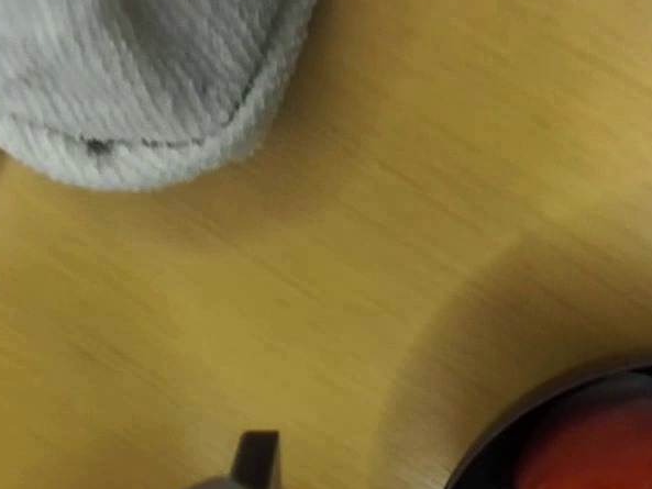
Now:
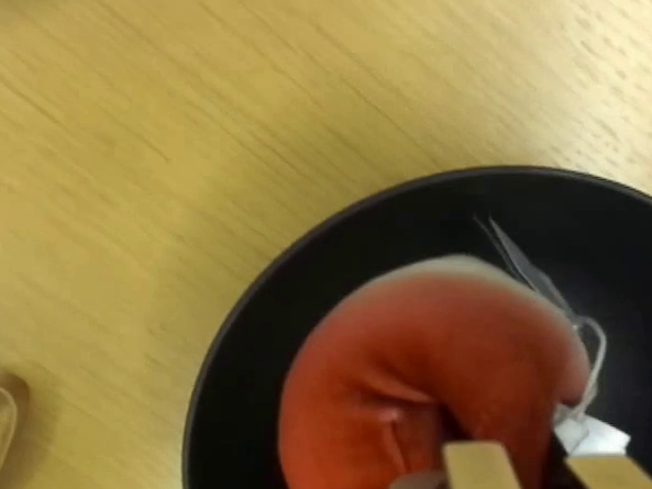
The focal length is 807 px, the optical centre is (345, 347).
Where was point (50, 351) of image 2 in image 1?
[316, 473]
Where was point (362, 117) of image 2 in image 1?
[570, 276]
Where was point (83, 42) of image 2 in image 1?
[334, 238]
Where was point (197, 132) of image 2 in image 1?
[429, 298]
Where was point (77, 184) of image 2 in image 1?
[333, 344]
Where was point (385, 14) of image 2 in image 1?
[586, 192]
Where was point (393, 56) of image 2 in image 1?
[595, 225]
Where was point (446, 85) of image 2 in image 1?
[646, 244]
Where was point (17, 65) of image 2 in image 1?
[284, 259]
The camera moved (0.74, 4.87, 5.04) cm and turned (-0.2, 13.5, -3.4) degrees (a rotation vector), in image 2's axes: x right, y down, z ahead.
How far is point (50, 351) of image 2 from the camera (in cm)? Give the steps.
In image 1: (316, 473)
Lens distortion: small
Without the rotation = (316, 473) rotated by (0.2, -13.5, 3.4) degrees = (113, 467)
Disparity in y = 467 - 351 = 116 px
Pixels from centre = 467 - 347 = 120 px
Depth = (focal length * move down - pixels from centre * move ahead) / disparity = (807 * 4.87 - 120 * 5.04) / 116 = (3930.09 - 604.8) / 116 = 3325.29 / 116 = 28.7 cm
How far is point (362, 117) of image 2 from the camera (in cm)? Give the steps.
In image 1: (570, 276)
Lens distortion: small
Without the rotation = (570, 276) rotated by (0.2, -13.5, 3.4) degrees = (378, 283)
Disparity in y = 283 - 117 = 166 px
Pixels from centre = 283 - 347 = -64 px
Depth = (focal length * move down - pixels from centre * move ahead) / disparity = (807 * 4.87 - (-64) * 5.04) / 166 = (3930.09 - (-322.56)) / 166 = 4252.65 / 166 = 25.6 cm
